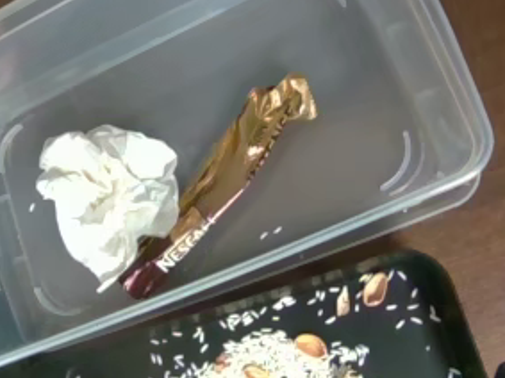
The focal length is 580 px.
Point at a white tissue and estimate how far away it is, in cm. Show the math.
Location: (107, 180)
Opposite edges: (57, 224), (175, 165)
Apparent size = sqrt((175 - 57)^2 + (224 - 165)^2) = 132 px
True size ≈ 8.2 cm
Depth = focal length * true size / apparent size = 580 * 8.2 / 132 = 36.0 cm
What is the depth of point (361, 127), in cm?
36.2
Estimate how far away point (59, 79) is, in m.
0.417
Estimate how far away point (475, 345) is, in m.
0.330
